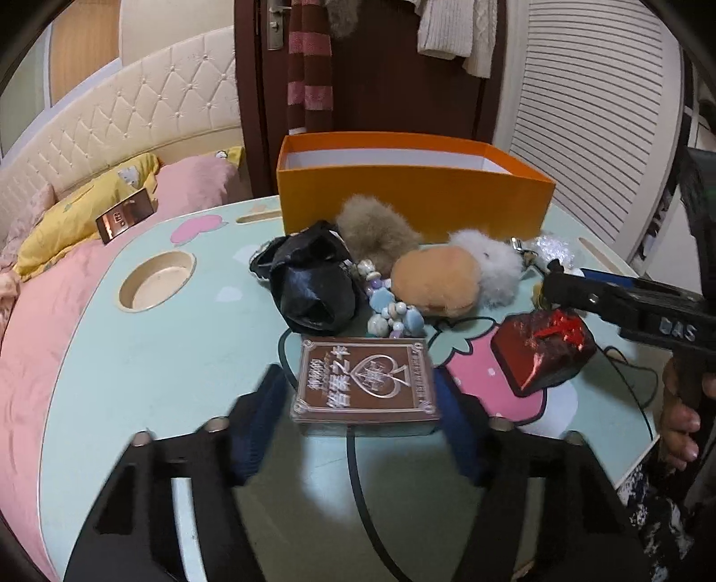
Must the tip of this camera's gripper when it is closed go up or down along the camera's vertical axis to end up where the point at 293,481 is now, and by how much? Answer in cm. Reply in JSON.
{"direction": "down", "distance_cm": 4.0}

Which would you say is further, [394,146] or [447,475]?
[394,146]

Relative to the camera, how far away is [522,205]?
0.201 m

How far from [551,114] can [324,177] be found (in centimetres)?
77.2

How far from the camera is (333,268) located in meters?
0.128

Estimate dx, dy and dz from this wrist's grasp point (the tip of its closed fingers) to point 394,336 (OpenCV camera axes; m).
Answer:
(0.020, -0.017, 0.006)

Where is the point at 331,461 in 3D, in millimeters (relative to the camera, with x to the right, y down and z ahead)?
(-11, 68, 102)

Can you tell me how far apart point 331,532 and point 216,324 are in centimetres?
13.2

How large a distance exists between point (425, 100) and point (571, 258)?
0.719 m

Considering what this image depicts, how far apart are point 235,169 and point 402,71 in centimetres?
55.0

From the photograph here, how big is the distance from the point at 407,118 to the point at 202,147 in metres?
0.627

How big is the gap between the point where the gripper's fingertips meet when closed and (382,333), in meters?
0.025

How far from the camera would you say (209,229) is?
0.240 meters

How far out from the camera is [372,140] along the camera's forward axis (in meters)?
0.258

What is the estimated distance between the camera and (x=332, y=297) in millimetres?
118

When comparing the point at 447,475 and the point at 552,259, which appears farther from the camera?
the point at 552,259

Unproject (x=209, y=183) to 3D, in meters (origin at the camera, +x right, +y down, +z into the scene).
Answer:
(-0.358, -0.286, 0.559)

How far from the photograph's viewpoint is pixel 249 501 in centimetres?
8.6

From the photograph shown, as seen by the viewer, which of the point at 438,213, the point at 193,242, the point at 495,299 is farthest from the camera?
the point at 193,242

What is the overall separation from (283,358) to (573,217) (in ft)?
2.431

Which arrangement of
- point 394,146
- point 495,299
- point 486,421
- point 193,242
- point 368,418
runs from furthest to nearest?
point 394,146 → point 193,242 → point 495,299 → point 368,418 → point 486,421

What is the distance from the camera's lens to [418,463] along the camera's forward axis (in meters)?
0.101

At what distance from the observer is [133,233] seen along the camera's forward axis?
43.4 centimetres

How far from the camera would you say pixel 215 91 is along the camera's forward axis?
54.1 centimetres

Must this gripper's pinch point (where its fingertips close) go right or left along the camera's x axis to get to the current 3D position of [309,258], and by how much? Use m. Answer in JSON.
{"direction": "left", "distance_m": 0.022}

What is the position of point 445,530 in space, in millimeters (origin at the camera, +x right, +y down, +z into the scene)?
(36, 92, 78)

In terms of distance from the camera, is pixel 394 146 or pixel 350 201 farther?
pixel 394 146
